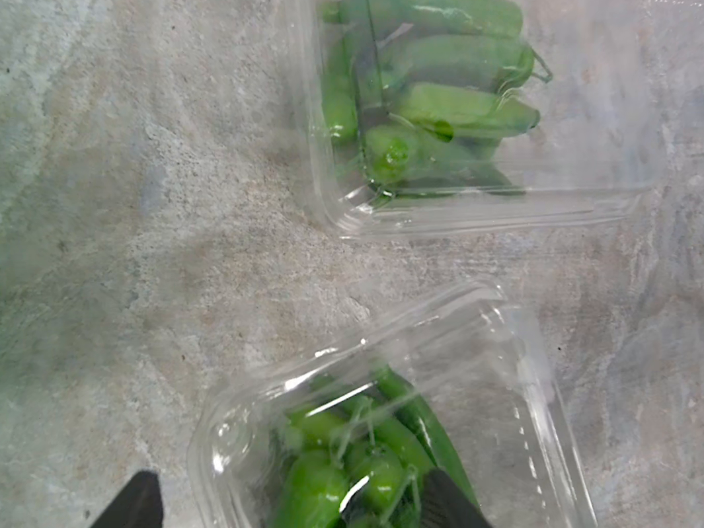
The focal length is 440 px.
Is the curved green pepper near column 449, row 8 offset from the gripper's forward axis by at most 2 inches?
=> no
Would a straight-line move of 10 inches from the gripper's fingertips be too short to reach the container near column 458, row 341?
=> no
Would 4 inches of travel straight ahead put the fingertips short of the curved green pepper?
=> yes
